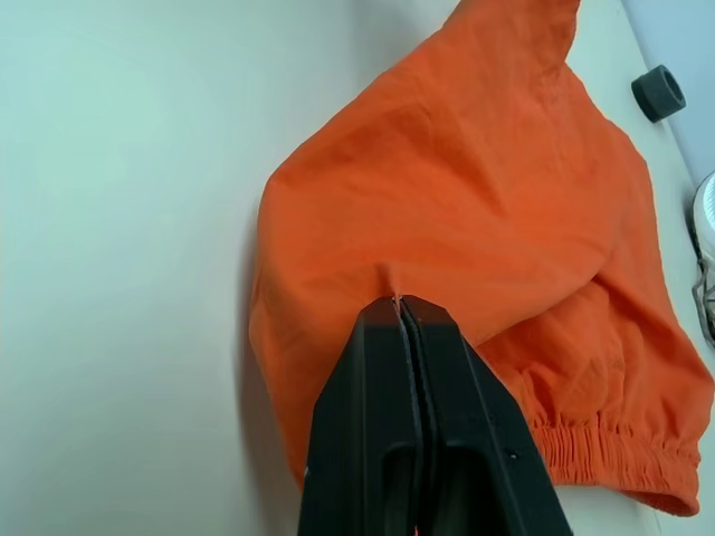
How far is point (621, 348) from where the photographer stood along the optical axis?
0.218 m

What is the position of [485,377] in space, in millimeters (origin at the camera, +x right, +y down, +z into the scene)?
(21, 17, 69)

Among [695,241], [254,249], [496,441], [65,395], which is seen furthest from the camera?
[695,241]

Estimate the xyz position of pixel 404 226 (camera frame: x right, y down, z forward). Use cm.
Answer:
(1.6, -1.3, 13.5)

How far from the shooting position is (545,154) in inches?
9.11

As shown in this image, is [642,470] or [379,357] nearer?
[379,357]

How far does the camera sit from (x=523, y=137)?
0.221m

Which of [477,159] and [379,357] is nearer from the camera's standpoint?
[379,357]

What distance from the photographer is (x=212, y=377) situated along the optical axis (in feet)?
0.413

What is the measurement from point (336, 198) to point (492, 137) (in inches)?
3.84

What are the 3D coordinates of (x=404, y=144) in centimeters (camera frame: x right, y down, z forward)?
(1.8, -4.3, 15.2)

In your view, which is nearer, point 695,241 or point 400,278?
point 400,278

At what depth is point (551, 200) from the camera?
0.216m

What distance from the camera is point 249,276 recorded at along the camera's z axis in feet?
0.471

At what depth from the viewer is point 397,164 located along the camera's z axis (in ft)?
0.494

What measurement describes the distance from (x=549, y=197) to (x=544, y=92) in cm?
6.8

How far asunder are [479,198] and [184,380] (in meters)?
0.121

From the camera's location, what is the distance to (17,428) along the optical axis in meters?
0.101

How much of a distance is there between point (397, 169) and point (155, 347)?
94 millimetres

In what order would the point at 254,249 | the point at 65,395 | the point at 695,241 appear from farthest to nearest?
the point at 695,241, the point at 254,249, the point at 65,395

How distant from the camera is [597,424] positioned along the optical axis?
0.617 feet

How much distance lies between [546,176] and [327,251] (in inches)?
6.10

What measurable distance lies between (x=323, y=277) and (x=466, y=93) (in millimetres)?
110
